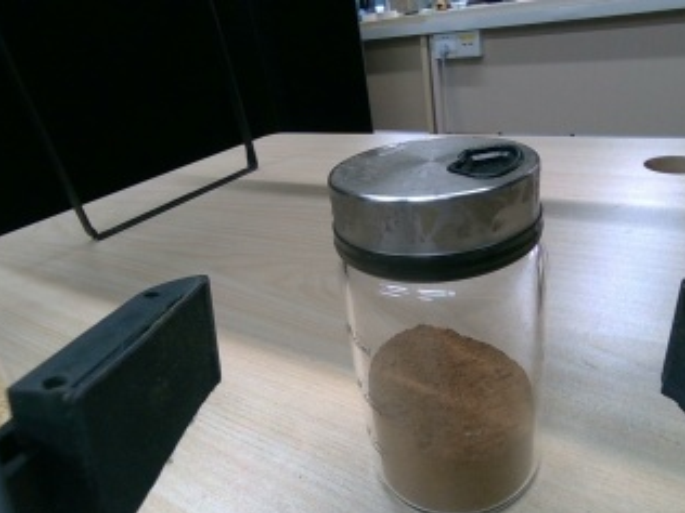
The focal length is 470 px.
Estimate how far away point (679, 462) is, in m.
0.156
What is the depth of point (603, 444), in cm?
16.6
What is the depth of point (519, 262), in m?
0.114
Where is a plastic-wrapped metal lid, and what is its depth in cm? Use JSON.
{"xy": [434, 198], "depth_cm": 10.2}
